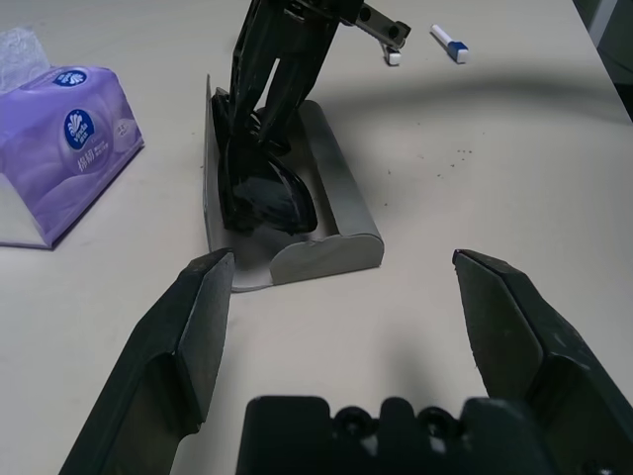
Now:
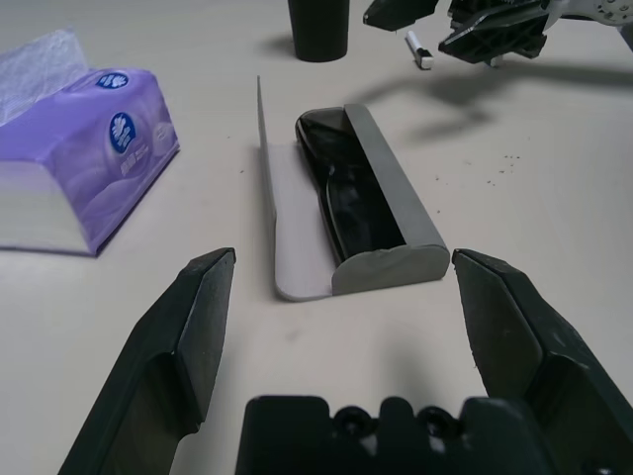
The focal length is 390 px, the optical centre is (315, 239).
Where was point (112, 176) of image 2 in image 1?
[68, 171]
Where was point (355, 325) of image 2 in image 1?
[291, 311]
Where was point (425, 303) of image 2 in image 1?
[360, 291]
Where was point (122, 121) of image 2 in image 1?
[78, 117]
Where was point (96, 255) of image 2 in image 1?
[52, 249]
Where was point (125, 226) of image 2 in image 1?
[83, 219]
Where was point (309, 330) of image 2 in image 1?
[246, 316]
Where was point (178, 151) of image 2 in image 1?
[142, 147]
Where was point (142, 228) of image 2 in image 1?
[100, 221]
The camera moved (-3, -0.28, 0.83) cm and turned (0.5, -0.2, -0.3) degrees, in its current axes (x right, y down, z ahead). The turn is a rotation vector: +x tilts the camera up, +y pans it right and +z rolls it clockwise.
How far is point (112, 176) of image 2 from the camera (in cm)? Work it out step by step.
Same point in image 1: (68, 171)
Lens distortion: small
Without the rotation = (68, 171) rotated by (-0.5, 0.2, 0.3) degrees = (71, 173)
Disparity in x = 71 - 112 = -41 px
Pixels from centre = 71 - 315 = -244 px
Depth = (focal length × move right - pixels from centre × move ahead) / disparity = (390 × (-3) - (-244) × 0.83) / (-41) = (-1170 - (-202.52)) / (-41) = -967.48 / (-41) = 23.6 cm
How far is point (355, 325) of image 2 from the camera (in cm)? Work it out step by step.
Same point in image 1: (291, 311)
Lens distortion: small
Without the rotation = (291, 311) rotated by (-0.5, 0.2, 0.3) degrees = (292, 314)
Disparity in x = 292 - 355 = -63 px
Pixels from centre = 292 - 315 = -23 px
Depth = (focal length × move right - pixels from centre × move ahead) / disparity = (390 × (-3) - (-23) × 0.83) / (-63) = (-1170 - (-19.09)) / (-63) = -1150.91 / (-63) = 18.3 cm
